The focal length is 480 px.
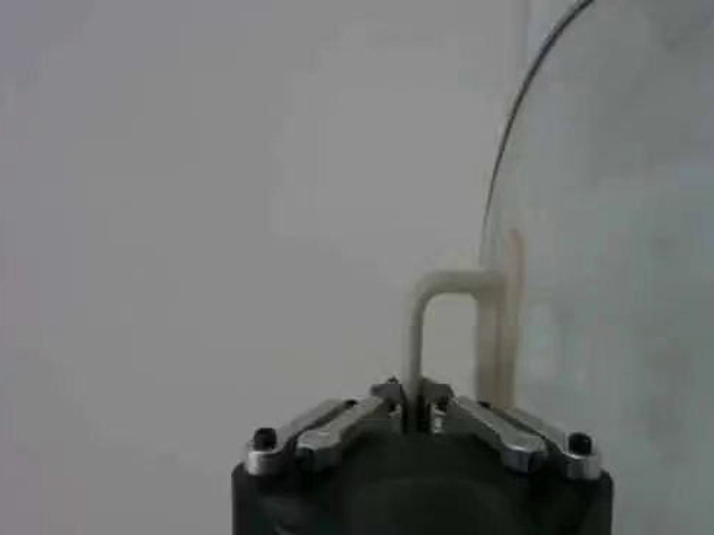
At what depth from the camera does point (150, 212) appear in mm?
549

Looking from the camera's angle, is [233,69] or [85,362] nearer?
[233,69]

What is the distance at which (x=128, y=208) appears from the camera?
0.55m

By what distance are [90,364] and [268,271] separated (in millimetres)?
236

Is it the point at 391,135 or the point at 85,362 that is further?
the point at 85,362

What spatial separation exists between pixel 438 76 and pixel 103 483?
608mm

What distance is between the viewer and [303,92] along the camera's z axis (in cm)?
52.4

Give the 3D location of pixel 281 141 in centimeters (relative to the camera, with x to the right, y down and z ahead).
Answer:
(-8.2, -13.8, 53.1)

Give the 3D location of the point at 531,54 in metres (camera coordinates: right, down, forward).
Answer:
(0.186, -0.227, 0.499)

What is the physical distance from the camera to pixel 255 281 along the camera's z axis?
0.55 meters

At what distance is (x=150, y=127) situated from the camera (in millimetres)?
539

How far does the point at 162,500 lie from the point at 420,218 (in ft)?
1.48

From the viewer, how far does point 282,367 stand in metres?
0.56

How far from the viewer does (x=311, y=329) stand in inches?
21.60

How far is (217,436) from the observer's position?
0.57 metres

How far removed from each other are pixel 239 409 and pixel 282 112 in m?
0.34
